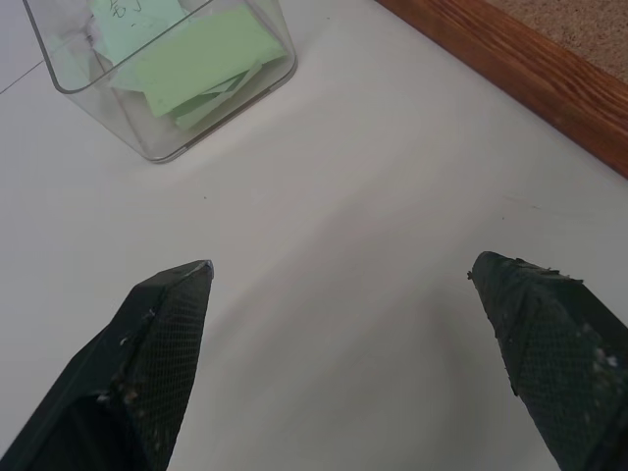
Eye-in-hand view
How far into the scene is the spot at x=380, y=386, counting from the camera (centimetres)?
13.1 cm, roughly.

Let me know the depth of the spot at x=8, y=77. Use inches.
The camera is 11.0 in from the spot at x=8, y=77.

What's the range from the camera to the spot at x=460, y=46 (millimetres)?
175 mm.

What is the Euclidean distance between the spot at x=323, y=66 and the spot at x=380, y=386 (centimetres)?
Just about 15.8 cm.

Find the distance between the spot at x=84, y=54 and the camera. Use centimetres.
Roughly 22.7 cm from the viewpoint.

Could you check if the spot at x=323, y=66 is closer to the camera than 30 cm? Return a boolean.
true

